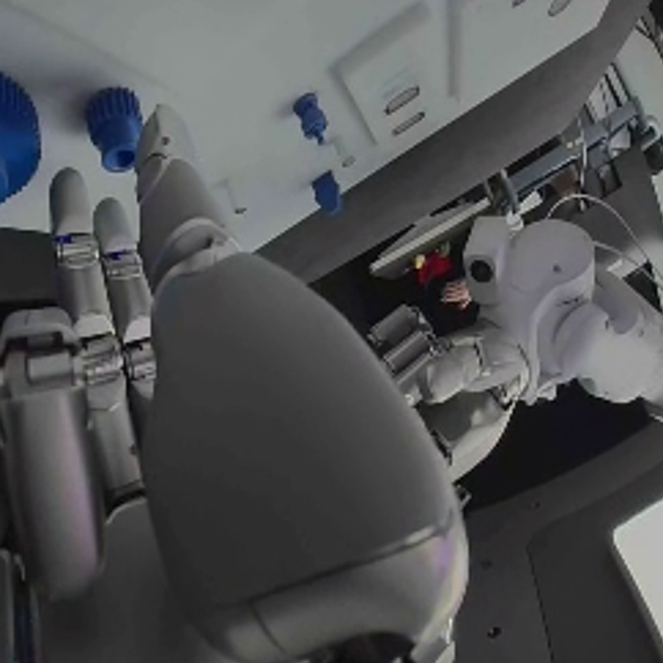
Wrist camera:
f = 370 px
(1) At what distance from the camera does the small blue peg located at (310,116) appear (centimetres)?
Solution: 17.2 cm.
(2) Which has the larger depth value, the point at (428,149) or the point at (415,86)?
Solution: The point at (428,149).
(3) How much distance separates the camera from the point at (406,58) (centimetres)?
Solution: 17.1 cm.
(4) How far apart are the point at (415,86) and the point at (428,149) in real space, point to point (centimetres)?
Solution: 17.0 cm.
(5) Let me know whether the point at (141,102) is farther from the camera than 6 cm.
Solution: Yes.
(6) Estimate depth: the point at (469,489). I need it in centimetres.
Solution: 288.1 cm.
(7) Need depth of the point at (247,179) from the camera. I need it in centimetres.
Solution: 22.0 cm.
